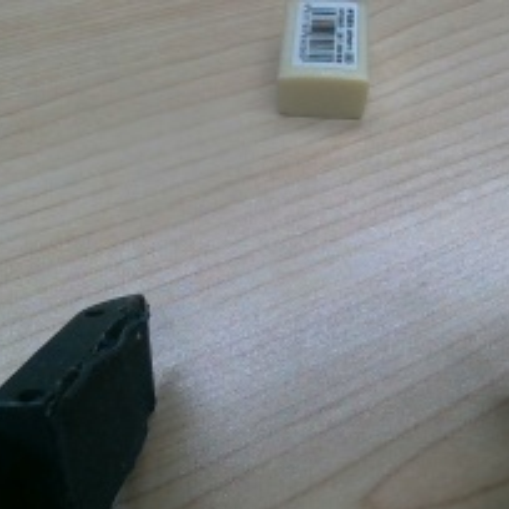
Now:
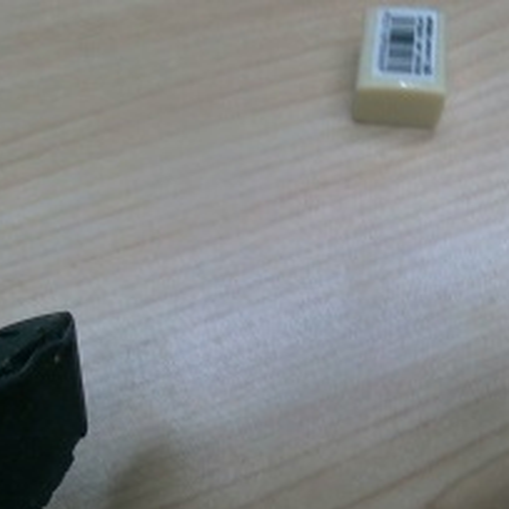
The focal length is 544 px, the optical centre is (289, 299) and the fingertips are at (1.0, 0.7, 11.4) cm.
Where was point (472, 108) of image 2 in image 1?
[397, 98]
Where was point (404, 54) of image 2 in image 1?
[325, 44]
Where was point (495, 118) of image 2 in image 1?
[420, 107]
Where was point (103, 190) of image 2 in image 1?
[18, 192]
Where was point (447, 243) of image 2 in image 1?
[376, 229]
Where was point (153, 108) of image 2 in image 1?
[71, 107]
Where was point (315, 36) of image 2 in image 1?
[238, 32]
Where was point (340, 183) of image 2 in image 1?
[266, 175]
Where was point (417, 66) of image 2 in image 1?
[339, 55]
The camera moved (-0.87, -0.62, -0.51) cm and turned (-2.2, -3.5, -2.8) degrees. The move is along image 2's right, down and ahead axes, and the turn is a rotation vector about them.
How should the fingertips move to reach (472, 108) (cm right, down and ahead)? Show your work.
Match in image 1: (397, 98)
Lens distortion: small
Corrected for the turn = (397, 98) rotated by (2.2, 3.5, 2.8) degrees = (444, 77)
Shift in y = 77 − 108 = -31 px
Pixels from centre = 77 − 299 = -222 px
Depth = (focal length × move down − pixels from centre × move ahead) / shift = (544 × (-0.62) − (-222) × (-0.51)) / (-31) = (-337.28 − 113.22) / (-31) = -450.5 / (-31) = 14.5 cm
Right of the camera = (x − centre x) × depth / focal length = (472 − 289) × 14.5 / 544 = 4.9 cm
Down from the camera = (y − centre y) × depth / focal length = (108 − 299) × 14.5 / 544 = -5.1 cm
From the fingertips = (right, down, depth) − fingertips = (4.9, -5.1, 14.5) − (1.0, 0.7, 11.4) = (3.9, -5.8, 3.1) cm
Between the fingers? no
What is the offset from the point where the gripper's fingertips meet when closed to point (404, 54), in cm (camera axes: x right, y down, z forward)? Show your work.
Match in image 1: (325, 44)
Lens distortion: small
Corrected for the turn = (325, 44) rotated by (2.2, 3.5, 2.8) degrees = (373, 19)
Shift in y = 19 − 54 = -35 px
Pixels from centre = 19 − 299 = -280 px
Depth = (focal length × move down − pixels from centre × move ahead) / shift = (544 × (-0.62) − (-280) × (-0.51)) / (-35) = (-337.28 − 142.8) / (-35) = -480.08 / (-35) = 13.7 cm
Right of the camera = (x − centre x) × depth / focal length = (404 − 289) × 13.7 / 544 = 2.9 cm
Down from the camera = (y − centre y) × depth / focal length = (54 − 299) × 13.7 / 544 = -6.2 cm
From the fingertips = (right, down, depth) − fingertips = (2.9, -6.2, 13.7) − (1.0, 0.7, 11.4) = (1.9, -6.9, 2.3) cm
Between the fingers? no
